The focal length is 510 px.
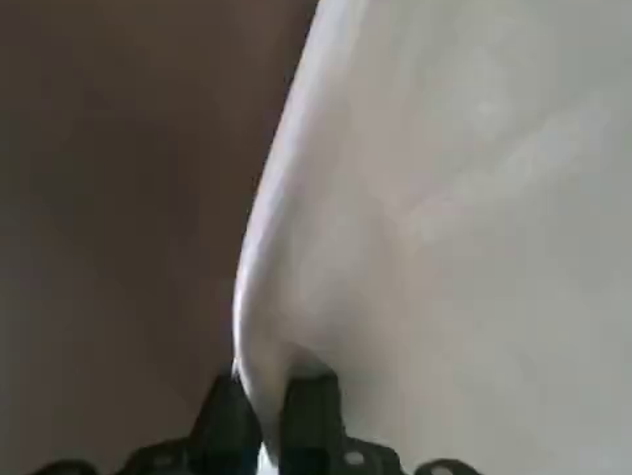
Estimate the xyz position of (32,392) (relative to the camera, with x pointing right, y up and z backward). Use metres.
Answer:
(-0.090, -0.049, -0.159)

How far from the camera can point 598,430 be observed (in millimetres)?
174

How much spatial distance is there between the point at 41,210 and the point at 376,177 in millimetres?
96

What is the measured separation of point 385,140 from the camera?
0.473ft

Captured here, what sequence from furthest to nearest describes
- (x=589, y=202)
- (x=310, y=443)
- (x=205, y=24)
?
(x=589, y=202)
(x=205, y=24)
(x=310, y=443)

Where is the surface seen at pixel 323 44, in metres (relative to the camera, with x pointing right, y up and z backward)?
(0.002, 0.052, -0.137)

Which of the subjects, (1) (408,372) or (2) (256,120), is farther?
(1) (408,372)

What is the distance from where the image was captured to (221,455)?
4.15 inches

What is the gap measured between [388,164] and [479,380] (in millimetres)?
77

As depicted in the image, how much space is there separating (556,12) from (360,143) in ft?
0.211

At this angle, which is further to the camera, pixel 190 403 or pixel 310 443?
pixel 190 403

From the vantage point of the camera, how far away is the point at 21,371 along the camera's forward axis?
6.19 inches

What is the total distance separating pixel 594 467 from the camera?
0.177 metres

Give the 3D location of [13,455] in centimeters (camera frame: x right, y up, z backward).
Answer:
(-10.0, -7.2, -16.5)

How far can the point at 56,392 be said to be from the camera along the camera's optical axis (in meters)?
0.160

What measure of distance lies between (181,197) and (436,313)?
0.084 meters

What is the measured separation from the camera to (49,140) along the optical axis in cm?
13.9

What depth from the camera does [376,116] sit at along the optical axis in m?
0.142

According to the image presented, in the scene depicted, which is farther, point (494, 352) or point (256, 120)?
point (494, 352)

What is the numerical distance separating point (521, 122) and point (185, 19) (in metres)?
0.097

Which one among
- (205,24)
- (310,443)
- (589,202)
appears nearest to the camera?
(310,443)

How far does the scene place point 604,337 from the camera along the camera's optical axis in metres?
0.166
